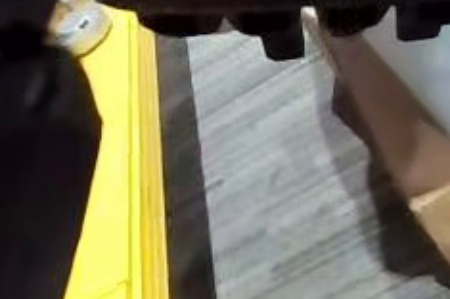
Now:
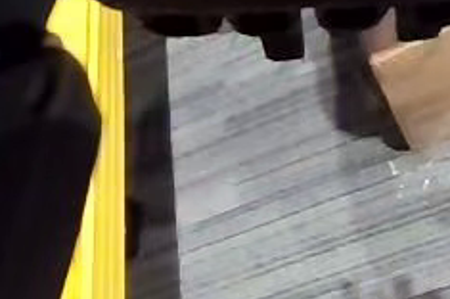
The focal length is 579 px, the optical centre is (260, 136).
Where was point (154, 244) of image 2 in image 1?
out of view
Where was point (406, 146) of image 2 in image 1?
out of view
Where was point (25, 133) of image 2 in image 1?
on the gripper
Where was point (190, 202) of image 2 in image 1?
out of view
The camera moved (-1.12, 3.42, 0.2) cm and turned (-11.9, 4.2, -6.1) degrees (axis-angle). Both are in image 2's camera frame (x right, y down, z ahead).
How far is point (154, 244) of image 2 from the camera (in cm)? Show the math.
Same point in image 1: out of view, so can't triangulate
Depth by eye ≈ 77.8 cm
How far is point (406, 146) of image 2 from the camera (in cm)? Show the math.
Same point in image 1: out of view, so can't triangulate
Depth by eye ≈ 68.6 cm
